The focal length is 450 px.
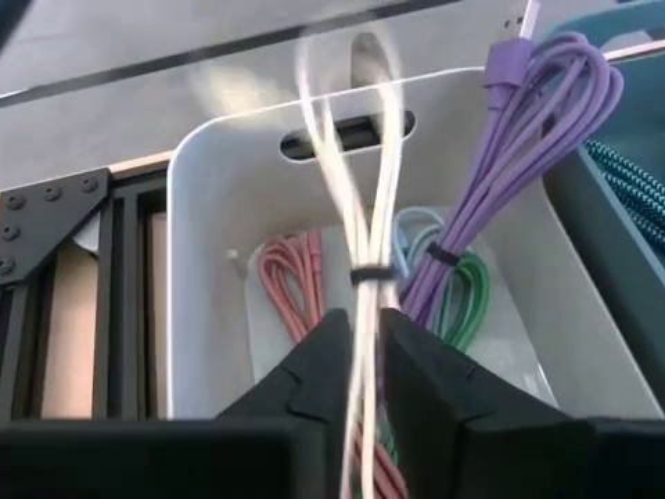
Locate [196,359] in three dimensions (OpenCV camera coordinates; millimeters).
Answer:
(-44, 35, 142)

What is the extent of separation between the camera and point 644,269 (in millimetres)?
131

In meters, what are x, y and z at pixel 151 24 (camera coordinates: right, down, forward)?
(-0.758, -0.943, 1.862)

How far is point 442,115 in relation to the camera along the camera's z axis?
0.19 m

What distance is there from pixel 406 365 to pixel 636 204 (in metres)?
0.19

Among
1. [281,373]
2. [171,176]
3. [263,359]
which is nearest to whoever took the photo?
[281,373]

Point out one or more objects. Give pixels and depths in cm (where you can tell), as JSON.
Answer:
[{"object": "white USB cable", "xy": [355, 208]}, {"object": "white bin", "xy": [211, 165], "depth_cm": 17.8}]

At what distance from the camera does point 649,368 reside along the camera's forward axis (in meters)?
0.14

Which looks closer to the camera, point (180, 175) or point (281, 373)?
point (281, 373)

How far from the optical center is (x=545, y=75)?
15.7 centimetres

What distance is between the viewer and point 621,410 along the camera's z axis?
14.7 centimetres

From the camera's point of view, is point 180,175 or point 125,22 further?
point 125,22

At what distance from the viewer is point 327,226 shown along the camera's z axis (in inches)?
9.18

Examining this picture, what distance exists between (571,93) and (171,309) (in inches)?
5.89

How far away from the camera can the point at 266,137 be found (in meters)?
0.19

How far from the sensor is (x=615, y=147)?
0.791ft

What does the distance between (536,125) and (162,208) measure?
0.19 metres

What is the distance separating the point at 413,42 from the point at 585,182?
168.6 centimetres
